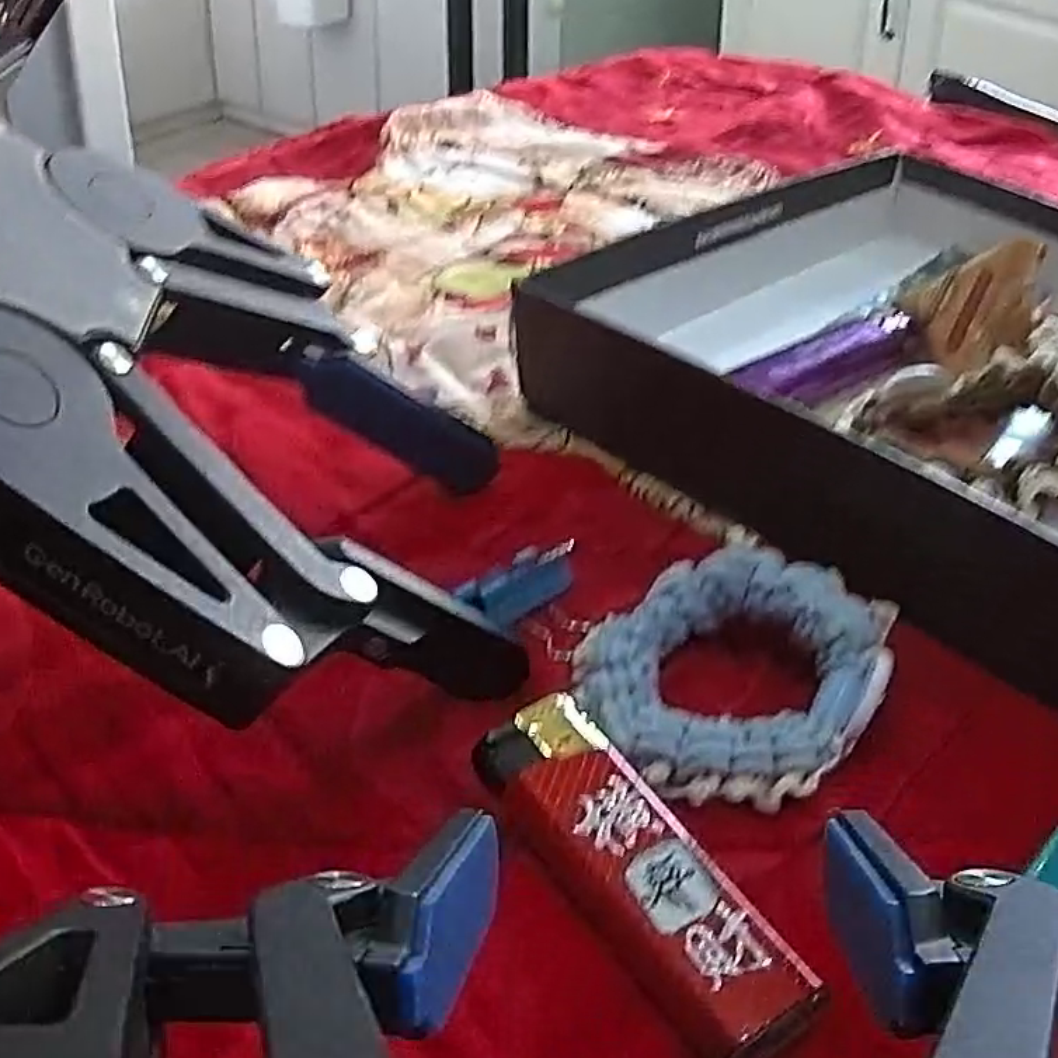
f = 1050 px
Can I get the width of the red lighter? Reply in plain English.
To fit around the red lighter, the fingers should spread 22 mm.

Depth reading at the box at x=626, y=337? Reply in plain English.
Relative to the camera, the box at x=626, y=337 sits at a depth of 267 mm.

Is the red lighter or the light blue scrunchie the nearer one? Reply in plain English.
The nearer to the camera, of the red lighter and the light blue scrunchie, is the red lighter.

